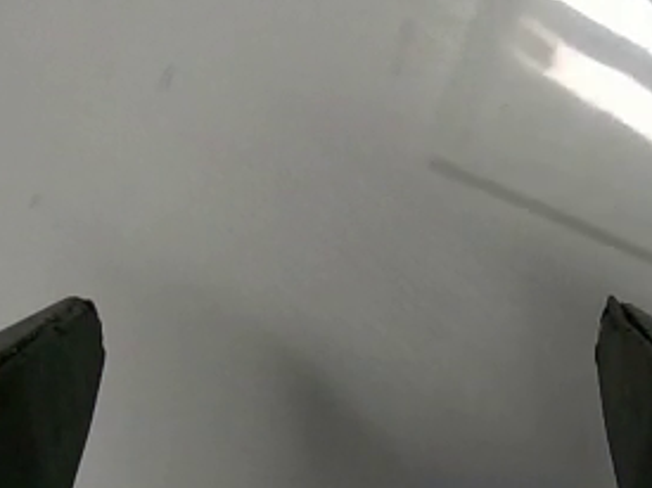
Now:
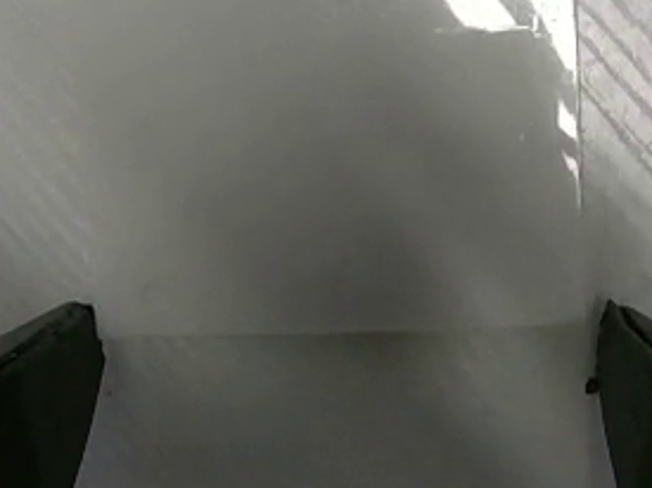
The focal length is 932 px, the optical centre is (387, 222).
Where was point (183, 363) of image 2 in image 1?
[436, 339]
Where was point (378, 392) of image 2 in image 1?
[568, 324]
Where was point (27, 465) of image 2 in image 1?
on the gripper
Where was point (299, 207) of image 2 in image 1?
[484, 216]
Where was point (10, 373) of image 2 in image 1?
on the gripper
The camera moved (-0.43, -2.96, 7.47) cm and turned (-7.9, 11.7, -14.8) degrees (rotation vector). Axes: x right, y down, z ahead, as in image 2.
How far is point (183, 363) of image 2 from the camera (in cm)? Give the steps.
Same point in image 1: (436, 339)
Lens distortion: small
Corrected for the turn = (436, 339) rotated by (7.9, -11.7, 14.8) degrees = (232, 196)
Disparity in y = 196 - 363 = -167 px
Pixels from centre = 196 - 222 = -26 px
Depth = (focal length * move down - pixels from centre * move ahead) / disparity = (932 * (-2.96) - (-26) * 7.47) / (-167) = (-2758.72 - (-194.22)) / (-167) = -2564.5 / (-167) = 15.4 cm
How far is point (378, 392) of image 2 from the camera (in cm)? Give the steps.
Same point in image 1: (568, 324)
Lens distortion: small
Corrected for the turn = (568, 324) rotated by (7.9, -11.7, 14.8) degrees = (362, 213)
Disparity in y = 213 - 392 = -179 px
Pixels from centre = 213 - 222 = -9 px
Depth = (focal length * move down - pixels from centre * move ahead) / disparity = (932 * (-2.96) - (-9) * 7.47) / (-179) = (-2758.72 - (-67.23)) / (-179) = -2691.49 / (-179) = 15.0 cm
